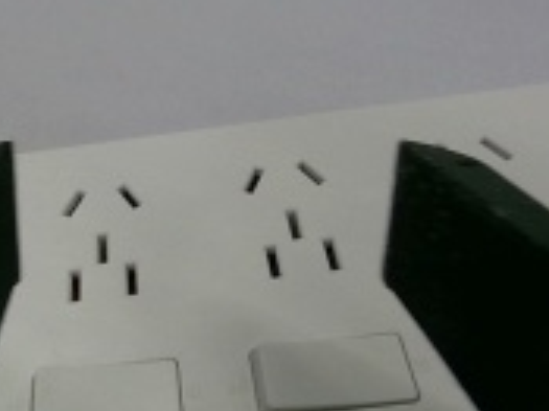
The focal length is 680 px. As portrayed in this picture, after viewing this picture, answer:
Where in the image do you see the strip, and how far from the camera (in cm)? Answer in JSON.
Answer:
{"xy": [359, 240], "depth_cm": 15.6}

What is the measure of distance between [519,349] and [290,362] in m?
0.06

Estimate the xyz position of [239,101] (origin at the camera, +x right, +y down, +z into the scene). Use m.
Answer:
(-0.011, -0.033, 0.215)

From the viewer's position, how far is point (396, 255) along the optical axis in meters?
0.10

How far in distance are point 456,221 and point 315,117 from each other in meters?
0.09

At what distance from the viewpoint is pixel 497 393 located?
0.277 ft

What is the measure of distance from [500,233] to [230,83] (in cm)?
15.0

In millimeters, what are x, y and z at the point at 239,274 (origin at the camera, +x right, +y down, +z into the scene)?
(-8, 15, 150)

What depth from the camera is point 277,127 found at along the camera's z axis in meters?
0.18

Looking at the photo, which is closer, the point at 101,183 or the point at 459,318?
the point at 459,318

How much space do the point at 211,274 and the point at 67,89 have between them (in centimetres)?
10.3

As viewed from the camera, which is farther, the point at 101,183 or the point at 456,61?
the point at 456,61

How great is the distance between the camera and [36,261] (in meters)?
0.15

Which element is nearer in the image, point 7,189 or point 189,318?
point 7,189

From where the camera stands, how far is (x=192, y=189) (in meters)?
0.16

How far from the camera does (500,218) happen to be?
0.08 meters

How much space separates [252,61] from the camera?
0.23 metres

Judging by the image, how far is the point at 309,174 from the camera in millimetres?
167
